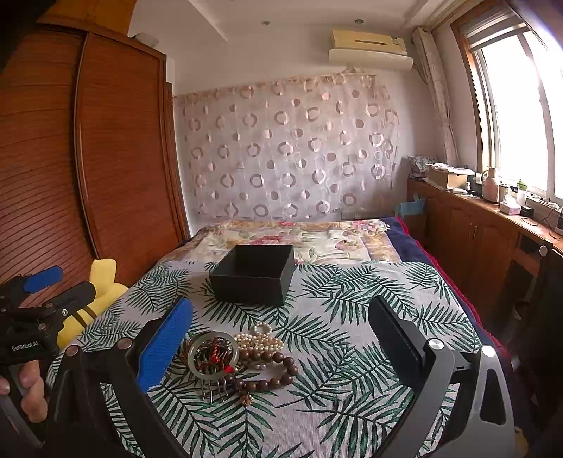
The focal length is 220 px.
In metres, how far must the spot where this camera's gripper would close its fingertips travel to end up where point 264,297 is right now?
0.225

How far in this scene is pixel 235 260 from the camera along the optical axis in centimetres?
45.3

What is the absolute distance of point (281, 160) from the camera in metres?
2.102

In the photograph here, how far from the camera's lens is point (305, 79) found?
1.758 metres

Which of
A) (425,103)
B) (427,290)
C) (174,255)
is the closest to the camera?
(427,290)

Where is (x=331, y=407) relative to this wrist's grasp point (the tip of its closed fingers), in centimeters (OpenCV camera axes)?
(5.3, 14.3, 4.5)

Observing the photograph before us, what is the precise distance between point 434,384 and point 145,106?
1.530 m

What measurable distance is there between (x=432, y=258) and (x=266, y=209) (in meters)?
1.717

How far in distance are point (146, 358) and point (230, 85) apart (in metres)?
2.504

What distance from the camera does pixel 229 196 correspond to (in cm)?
230.1

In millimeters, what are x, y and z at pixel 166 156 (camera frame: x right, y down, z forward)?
(-776, -552, 1258)

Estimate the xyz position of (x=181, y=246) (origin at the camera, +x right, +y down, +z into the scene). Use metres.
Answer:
(-0.672, 0.061, 1.360)

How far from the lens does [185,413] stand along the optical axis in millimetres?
168

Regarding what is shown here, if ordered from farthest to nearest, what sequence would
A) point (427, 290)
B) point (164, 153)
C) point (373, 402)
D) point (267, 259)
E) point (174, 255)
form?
1. point (164, 153)
2. point (174, 255)
3. point (267, 259)
4. point (427, 290)
5. point (373, 402)

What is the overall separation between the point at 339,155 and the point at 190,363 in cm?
215.0

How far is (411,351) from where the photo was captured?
6.1 cm

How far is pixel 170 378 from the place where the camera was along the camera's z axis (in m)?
0.213

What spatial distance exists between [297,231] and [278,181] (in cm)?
91.2

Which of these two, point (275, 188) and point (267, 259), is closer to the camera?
point (267, 259)

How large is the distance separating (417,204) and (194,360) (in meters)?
2.001

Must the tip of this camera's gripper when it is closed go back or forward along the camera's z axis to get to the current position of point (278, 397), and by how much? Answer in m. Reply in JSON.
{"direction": "forward", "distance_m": 0.064}

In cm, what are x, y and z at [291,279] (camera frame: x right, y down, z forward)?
(2.2, 8.2, 41.9)

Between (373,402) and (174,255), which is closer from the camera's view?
(373,402)

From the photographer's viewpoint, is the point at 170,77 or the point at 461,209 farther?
the point at 170,77

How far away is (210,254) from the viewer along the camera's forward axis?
3.785ft

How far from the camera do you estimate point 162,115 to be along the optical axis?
1.140m

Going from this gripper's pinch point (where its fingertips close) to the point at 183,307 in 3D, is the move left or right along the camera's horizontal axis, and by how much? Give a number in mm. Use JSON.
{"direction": "left", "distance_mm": 51}
